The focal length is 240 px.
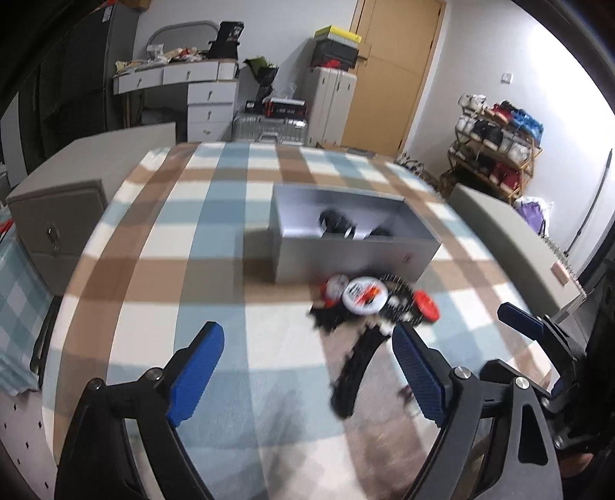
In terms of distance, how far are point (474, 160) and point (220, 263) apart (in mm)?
1742

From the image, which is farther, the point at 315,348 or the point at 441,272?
the point at 441,272

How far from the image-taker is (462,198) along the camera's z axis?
1.640 ft

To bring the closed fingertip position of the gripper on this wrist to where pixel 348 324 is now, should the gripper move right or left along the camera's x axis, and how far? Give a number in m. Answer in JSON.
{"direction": "right", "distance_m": 0.039}

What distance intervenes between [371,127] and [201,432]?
8.230 feet

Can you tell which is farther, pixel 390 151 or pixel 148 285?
pixel 390 151

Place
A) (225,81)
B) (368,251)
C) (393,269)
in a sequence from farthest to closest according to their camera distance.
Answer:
(225,81)
(393,269)
(368,251)

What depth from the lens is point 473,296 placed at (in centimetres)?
27.9

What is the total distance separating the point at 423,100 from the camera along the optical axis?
180.8cm

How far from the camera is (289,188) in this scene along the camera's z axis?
0.259 meters

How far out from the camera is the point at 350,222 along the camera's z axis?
0.262m

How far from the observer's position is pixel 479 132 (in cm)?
104.8

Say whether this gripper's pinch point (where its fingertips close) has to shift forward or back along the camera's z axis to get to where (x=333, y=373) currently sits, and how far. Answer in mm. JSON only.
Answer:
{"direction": "forward", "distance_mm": 47}

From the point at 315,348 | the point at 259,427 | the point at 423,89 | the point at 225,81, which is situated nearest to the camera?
the point at 259,427

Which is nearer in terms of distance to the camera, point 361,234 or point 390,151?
point 361,234

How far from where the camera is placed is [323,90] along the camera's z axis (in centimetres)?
129.8

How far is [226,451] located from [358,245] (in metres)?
0.200

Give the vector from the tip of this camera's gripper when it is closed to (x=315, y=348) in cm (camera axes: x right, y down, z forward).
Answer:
(0.7, 3.7, 6.1)

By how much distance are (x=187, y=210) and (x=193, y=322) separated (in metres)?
0.177

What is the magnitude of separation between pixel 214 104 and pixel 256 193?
1434mm

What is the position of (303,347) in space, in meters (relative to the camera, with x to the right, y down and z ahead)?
(-0.004, 0.071, 0.190)

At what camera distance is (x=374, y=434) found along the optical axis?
14.2cm

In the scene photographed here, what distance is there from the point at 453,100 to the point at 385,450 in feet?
8.072

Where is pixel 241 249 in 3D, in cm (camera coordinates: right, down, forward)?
(-7.4, -1.6, 26.0)

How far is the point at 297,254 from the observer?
20.5cm

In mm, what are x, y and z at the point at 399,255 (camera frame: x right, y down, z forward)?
(95, -8, 234)

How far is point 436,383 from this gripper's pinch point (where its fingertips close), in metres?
0.079
